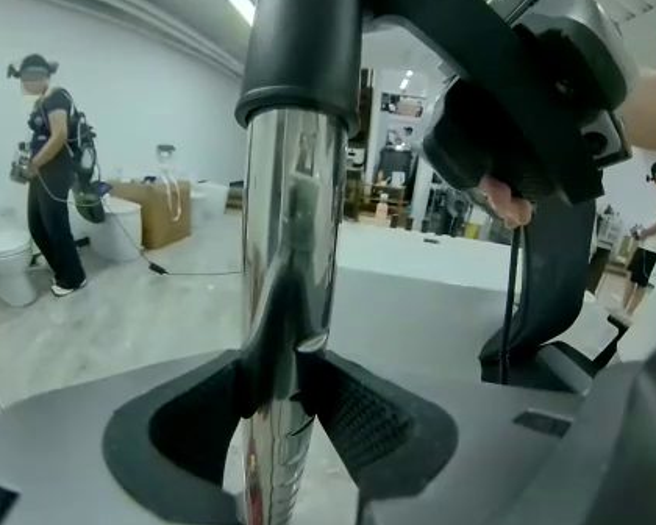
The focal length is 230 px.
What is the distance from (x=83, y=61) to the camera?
960 millimetres

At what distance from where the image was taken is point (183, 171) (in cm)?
284.8

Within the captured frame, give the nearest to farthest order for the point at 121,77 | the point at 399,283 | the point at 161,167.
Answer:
the point at 399,283 < the point at 121,77 < the point at 161,167

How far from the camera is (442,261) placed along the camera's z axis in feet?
3.51

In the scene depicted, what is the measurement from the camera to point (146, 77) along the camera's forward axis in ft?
5.66

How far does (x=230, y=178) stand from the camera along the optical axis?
4191 mm

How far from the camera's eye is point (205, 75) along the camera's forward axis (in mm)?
2698

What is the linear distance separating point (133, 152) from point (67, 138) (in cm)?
142.1

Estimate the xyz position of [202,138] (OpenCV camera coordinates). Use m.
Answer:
(-1.942, -1.978, 3.071)

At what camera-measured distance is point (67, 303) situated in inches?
37.38

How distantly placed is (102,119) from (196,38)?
1614mm

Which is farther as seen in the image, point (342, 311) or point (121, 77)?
point (121, 77)

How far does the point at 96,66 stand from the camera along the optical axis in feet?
3.62

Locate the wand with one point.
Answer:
(281, 261)

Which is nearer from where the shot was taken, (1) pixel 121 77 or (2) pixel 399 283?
(2) pixel 399 283

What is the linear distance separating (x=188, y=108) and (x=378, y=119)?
3.31 metres

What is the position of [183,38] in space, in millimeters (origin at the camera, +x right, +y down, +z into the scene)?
(-1643, -2765, 1781)

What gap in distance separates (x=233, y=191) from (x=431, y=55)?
4125 mm
